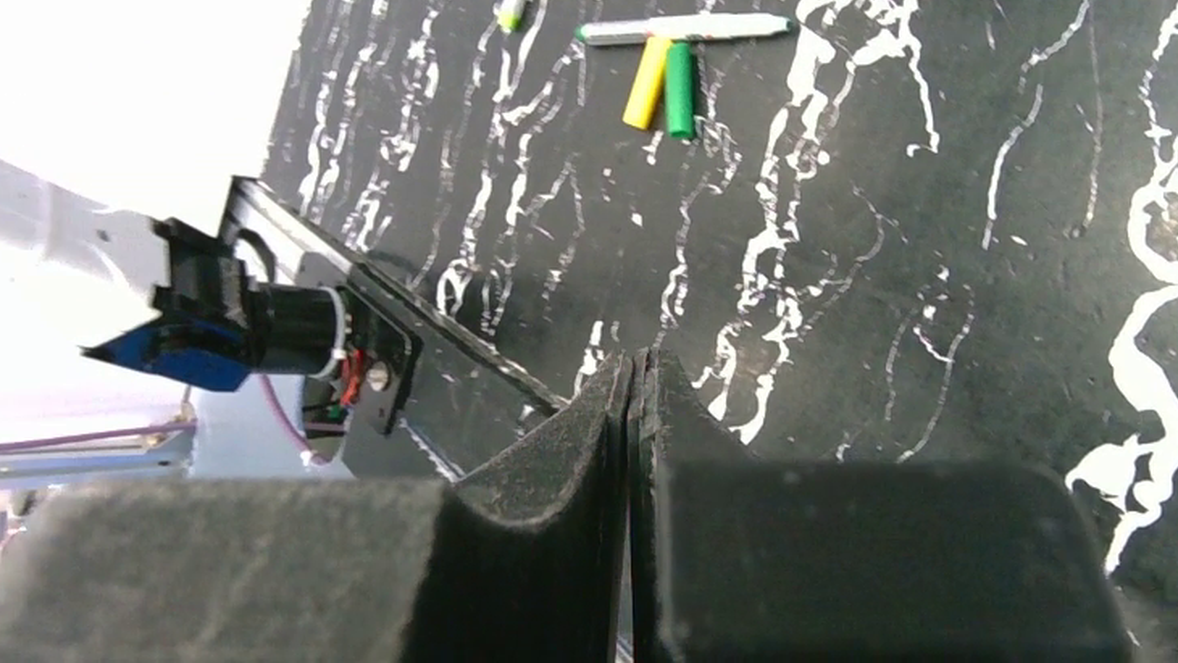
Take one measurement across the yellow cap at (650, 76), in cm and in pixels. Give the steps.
True size ≈ 4.1 cm
Endpoints: (636, 126), (662, 40)
Size in the image = √((662 - 636)² + (126 - 40)²) = 90 px
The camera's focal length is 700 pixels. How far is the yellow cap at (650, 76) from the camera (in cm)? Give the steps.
Depth = focal length × true size / size in the image = 700 × 4.1 / 90 = 31.9 cm
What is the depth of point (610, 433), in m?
0.109
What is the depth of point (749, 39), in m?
0.300
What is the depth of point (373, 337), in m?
0.474
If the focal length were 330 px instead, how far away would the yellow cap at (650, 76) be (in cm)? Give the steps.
Depth = focal length × true size / size in the image = 330 × 4.1 / 90 = 15.0 cm
